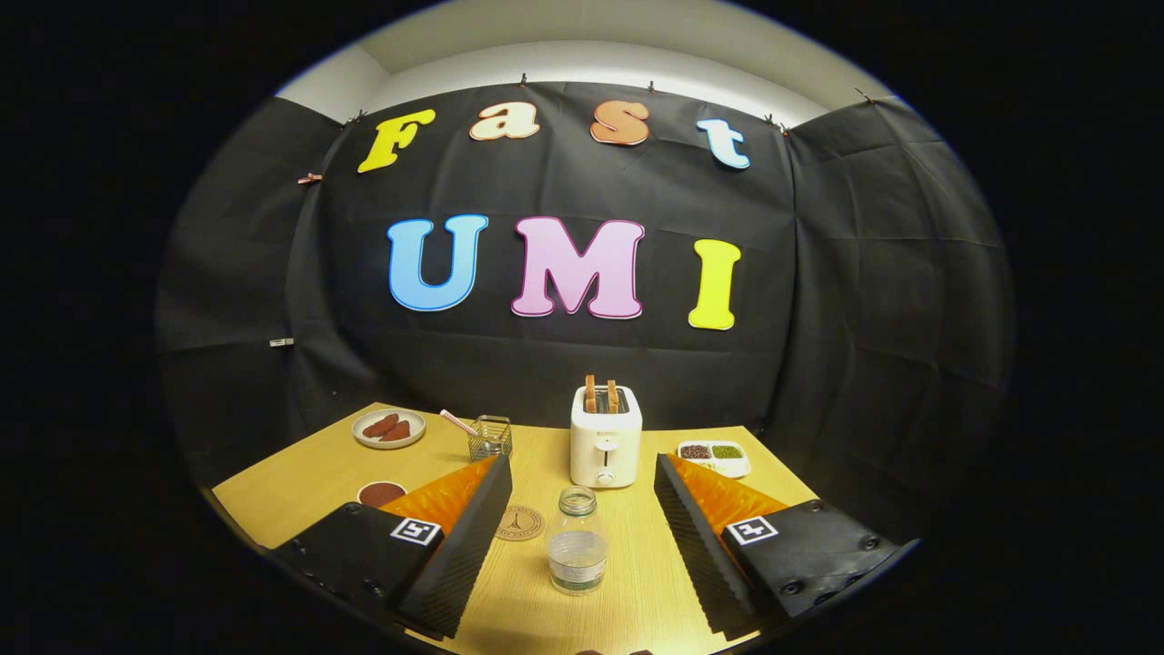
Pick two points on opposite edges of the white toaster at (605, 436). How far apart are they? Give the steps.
Physical size ~ 11.5 cm
Edges: (570, 436), (640, 436)
Size in pixels = 640 - 570 = 70 px
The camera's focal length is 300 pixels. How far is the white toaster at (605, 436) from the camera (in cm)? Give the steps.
Distance from the camera = focal length * physical size / size in pixels = 300 * 11.5 / 70 = 49.3 cm
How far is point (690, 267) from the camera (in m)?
0.779
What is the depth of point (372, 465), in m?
0.457
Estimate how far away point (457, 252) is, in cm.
74.9
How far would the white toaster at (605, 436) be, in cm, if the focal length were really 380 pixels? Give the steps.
Distance from the camera = focal length * physical size / size in pixels = 380 * 11.5 / 70 = 62.4 cm
